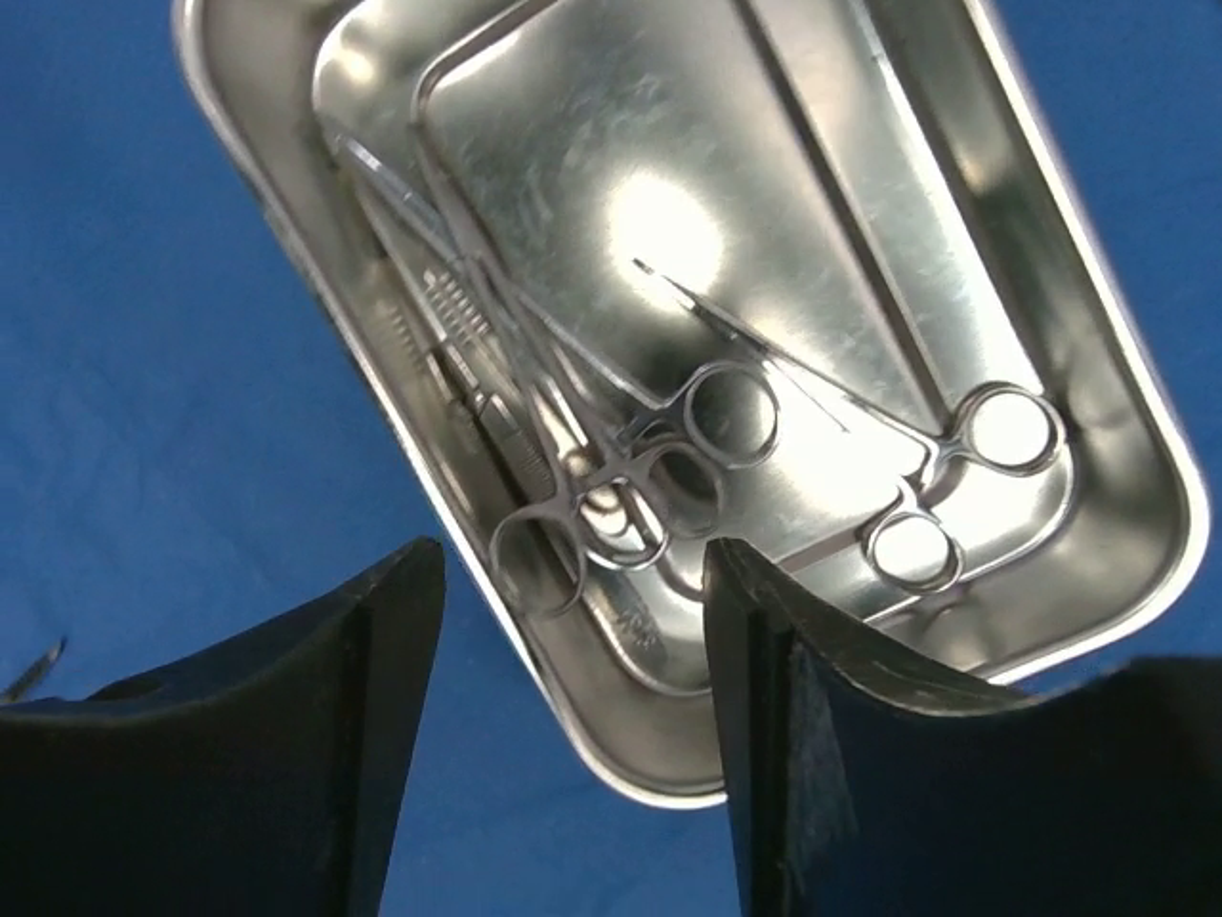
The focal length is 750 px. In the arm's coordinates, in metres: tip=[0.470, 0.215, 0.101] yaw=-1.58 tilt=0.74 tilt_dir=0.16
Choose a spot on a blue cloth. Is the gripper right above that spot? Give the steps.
Blue cloth: pixel (201, 467)
Going straight down, the gripper lands at: (615, 485)
Error right in the image ~ -0.132 m
Error up in the image ~ 0.003 m
Image right, in the arm's axes = (cos(yaw), sin(yaw)) = (cos(-1.58), sin(-1.58)) = (-0.009, -1.000)
Image up, in the arm's axes = (-sin(yaw), cos(yaw)) = (1.000, -0.009)
Move = error right * image right + error up * image up = -0.132 * (-0.009, -1.000) + 0.003 * (1.000, -0.009) = (0.004, 0.132) m
Target = tip + move = (0.470, 0.215) + (0.004, 0.132) = (0.474, 0.347) m
Distance to move = sqrt(0.004**2 + 0.132**2) = 0.132 m
Lined up (within 0.02 m)? 0.132 >= 0.02, so no
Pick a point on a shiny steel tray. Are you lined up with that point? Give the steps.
Shiny steel tray: pixel (875, 209)
Going straight down, the gripper lands at: (615, 485)
Error right in the image ~ 0.069 m
Error up in the image ~ 0.078 m
Image right, in the arm's axes = (cos(yaw), sin(yaw)) = (cos(-1.58), sin(-1.58)) = (-0.009, -1.000)
Image up, in the arm's axes = (-sin(yaw), cos(yaw)) = (1.000, -0.009)
Move = error right * image right + error up * image up = 0.069 * (-0.009, -1.000) + 0.078 * (1.000, -0.009) = (0.077, -0.070) m
Target = tip + move = (0.470, 0.215) + (0.077, -0.070) = (0.547, 0.145) m
Distance to move = sqrt(0.077**2 + (-0.070)**2) = 0.104 m
Lined up (within 0.02 m)? 0.104 >= 0.02, so no
